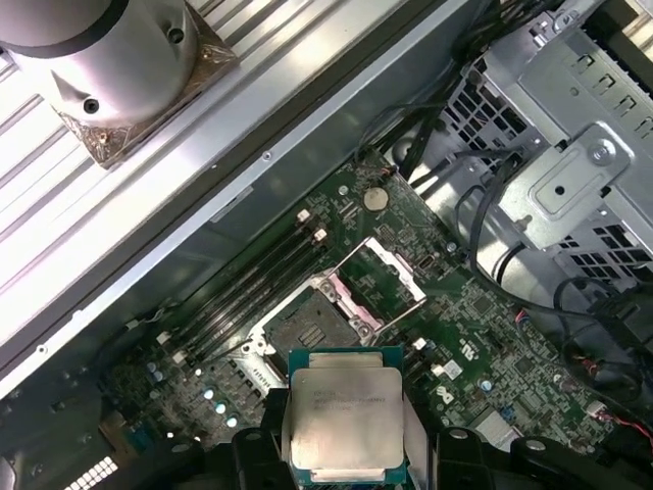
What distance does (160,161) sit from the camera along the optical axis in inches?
14.53

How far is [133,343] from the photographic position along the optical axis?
325 millimetres

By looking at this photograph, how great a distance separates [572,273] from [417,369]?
0.162m

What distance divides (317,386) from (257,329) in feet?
0.599

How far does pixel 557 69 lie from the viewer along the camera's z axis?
25.9 centimetres

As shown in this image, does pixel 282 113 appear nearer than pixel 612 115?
Yes

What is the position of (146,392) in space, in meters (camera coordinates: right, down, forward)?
(-0.146, 0.117, 0.330)

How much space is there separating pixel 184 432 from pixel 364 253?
20.6 cm

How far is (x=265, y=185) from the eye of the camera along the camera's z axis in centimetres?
24.6

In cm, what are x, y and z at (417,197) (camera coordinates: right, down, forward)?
(7.8, -4.3, 33.8)

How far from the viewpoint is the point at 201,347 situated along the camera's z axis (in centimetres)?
33.0

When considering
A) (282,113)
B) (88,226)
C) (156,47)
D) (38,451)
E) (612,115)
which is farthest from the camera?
(88,226)

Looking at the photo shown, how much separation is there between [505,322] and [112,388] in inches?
12.83

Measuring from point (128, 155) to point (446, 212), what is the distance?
0.956ft

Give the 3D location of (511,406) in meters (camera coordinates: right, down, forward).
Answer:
(0.151, 0.126, 0.323)

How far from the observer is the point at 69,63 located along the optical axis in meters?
0.286

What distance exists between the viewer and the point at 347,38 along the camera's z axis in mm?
372

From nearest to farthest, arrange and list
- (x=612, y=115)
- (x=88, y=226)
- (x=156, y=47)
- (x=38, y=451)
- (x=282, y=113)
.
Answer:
1. (x=282, y=113)
2. (x=38, y=451)
3. (x=612, y=115)
4. (x=156, y=47)
5. (x=88, y=226)

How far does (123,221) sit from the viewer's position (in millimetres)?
365

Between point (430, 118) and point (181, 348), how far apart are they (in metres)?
0.280

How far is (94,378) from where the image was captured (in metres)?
0.290

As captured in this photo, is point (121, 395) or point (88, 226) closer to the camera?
point (121, 395)
